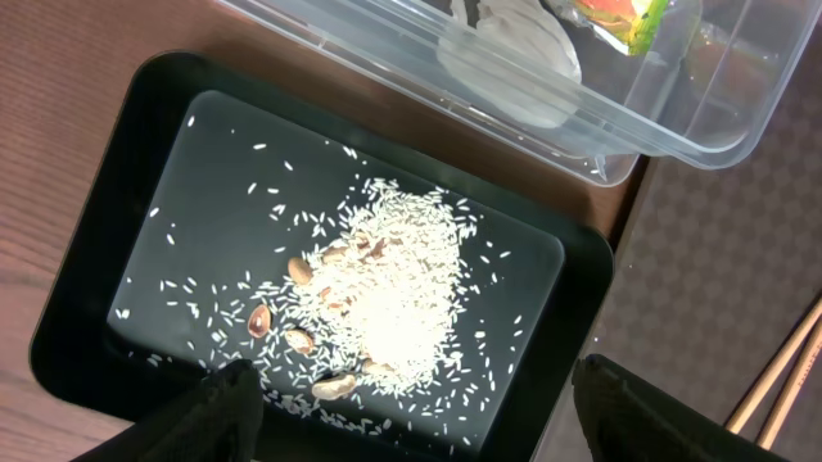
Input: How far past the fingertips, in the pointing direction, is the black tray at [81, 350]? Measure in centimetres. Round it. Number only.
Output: 11
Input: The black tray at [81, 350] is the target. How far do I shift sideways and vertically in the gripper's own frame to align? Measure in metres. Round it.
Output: left: 0.19; down: 0.09
